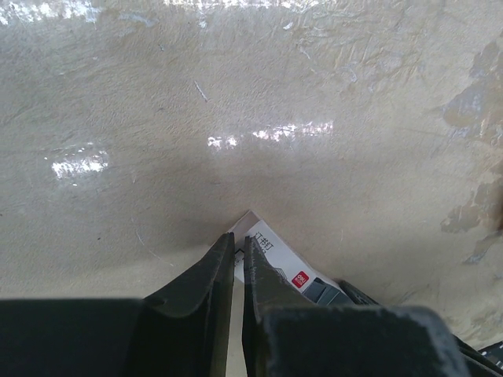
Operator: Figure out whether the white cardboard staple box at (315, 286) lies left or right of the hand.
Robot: Right
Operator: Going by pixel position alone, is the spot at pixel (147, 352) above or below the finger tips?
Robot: Below
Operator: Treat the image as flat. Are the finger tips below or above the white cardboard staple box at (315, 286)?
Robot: Above
